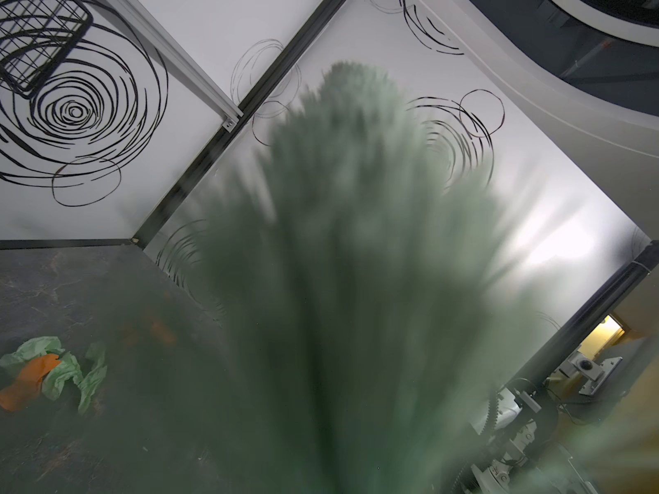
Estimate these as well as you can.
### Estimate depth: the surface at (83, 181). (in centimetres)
~56.5 cm.

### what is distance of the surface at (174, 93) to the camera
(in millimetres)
~586 mm.

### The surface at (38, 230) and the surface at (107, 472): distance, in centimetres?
~45.1 cm.

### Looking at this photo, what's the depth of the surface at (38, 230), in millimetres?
~556 mm.

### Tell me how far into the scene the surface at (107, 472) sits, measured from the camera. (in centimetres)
~35.0 cm.

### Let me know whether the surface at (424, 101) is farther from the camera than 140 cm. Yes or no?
No.

